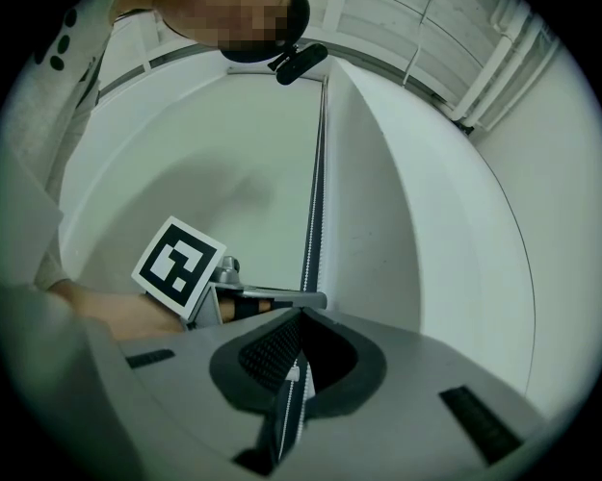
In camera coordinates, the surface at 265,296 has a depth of twelve centimetres.
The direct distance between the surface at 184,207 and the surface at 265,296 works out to twenty-seven centimetres.
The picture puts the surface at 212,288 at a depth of ten centimetres.
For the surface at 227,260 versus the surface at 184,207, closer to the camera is the surface at 227,260.
